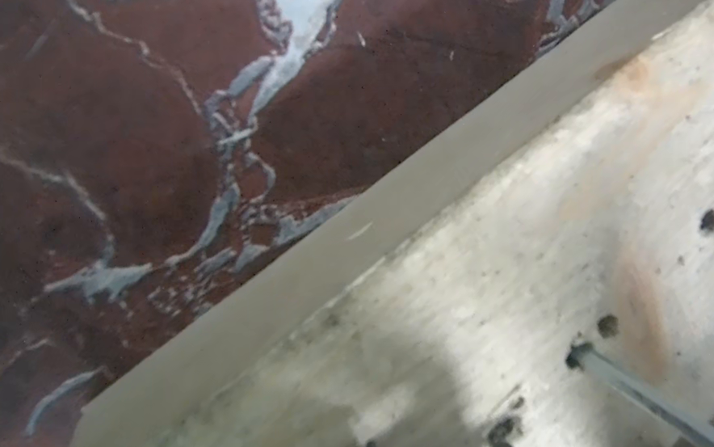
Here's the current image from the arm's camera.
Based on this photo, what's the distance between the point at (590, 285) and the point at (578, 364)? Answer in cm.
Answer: 1.5 cm
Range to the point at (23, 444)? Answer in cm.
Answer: 13.1 cm
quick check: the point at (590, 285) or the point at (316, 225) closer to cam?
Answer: The point at (590, 285)
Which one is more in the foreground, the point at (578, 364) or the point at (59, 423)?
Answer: The point at (578, 364)
